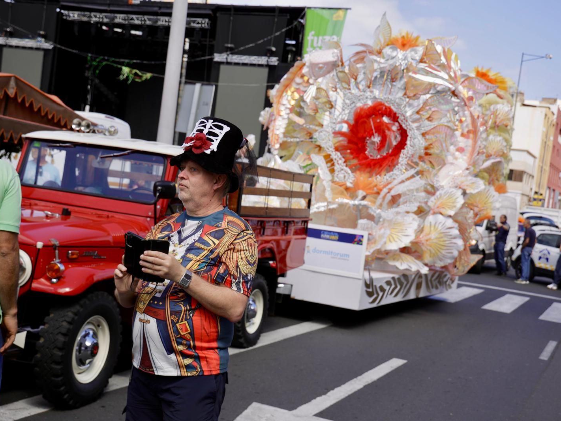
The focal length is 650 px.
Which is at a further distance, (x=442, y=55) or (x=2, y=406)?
(x=442, y=55)

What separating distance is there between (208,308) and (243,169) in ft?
2.42

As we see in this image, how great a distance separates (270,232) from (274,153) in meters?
4.56

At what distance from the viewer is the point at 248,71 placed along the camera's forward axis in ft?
83.3

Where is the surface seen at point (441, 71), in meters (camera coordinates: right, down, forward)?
(2.69, -2.33, 10.86)

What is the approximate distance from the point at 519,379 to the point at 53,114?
7.56 meters

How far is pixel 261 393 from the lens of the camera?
598cm

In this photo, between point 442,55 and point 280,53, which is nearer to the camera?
point 442,55

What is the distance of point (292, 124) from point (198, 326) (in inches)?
378

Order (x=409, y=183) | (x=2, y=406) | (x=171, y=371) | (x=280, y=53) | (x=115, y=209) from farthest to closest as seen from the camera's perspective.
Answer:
(x=280, y=53) → (x=409, y=183) → (x=115, y=209) → (x=2, y=406) → (x=171, y=371)

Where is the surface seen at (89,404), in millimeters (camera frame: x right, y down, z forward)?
(-1511, 1535, 5176)

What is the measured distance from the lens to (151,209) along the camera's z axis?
611 centimetres

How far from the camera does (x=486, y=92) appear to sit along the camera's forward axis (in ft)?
38.7

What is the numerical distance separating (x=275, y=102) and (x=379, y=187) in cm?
258

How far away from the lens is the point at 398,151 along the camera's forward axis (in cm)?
1140

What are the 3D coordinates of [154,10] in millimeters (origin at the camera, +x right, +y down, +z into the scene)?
(-4793, -7604, 24749)

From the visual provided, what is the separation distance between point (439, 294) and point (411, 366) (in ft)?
20.9

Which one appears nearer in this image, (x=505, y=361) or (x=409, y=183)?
(x=505, y=361)

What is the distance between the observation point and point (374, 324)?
33.2 ft

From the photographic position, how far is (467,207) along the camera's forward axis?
457 inches

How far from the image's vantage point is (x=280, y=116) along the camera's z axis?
39.2 feet

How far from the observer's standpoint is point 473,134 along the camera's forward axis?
38.0 ft

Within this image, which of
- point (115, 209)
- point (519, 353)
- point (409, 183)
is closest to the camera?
point (115, 209)
